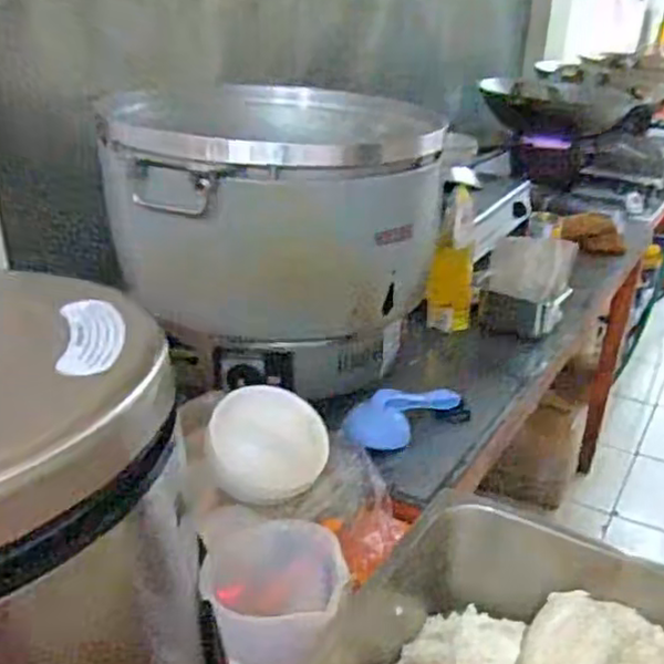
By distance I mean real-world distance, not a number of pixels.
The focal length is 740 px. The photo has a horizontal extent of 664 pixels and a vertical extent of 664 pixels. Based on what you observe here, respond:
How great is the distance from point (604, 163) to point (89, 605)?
88.22 inches

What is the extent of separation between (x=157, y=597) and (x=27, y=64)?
2.909 feet

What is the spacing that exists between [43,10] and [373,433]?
0.825 metres

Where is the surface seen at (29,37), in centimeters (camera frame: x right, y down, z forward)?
(-42.3, -41.3, 117.3)

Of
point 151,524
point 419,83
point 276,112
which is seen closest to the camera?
point 151,524

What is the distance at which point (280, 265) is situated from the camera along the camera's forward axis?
38.72 inches

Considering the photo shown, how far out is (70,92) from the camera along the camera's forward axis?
1.289 meters

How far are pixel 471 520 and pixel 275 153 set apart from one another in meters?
0.544

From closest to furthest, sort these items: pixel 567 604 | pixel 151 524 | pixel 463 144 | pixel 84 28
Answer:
pixel 151 524 → pixel 567 604 → pixel 84 28 → pixel 463 144

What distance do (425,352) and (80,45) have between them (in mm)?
767

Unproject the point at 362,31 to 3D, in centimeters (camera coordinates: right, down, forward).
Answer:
(9.4, -81.3, 214.1)

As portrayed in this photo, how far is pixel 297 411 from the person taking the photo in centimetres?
82.1

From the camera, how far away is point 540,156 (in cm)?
225.5

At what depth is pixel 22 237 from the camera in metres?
1.165

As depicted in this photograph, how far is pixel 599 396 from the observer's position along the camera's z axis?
2.270 metres

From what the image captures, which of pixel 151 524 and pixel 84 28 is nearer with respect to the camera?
pixel 151 524

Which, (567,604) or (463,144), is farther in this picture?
(463,144)

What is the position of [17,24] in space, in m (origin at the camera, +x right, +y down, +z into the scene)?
(-0.426, -0.416, 1.140)

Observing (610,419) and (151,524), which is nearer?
(151,524)

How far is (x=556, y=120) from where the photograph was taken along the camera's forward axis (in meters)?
2.207

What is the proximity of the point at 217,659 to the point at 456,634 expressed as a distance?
209 mm

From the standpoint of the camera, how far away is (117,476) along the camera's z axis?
459 mm

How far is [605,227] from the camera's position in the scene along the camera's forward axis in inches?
68.90
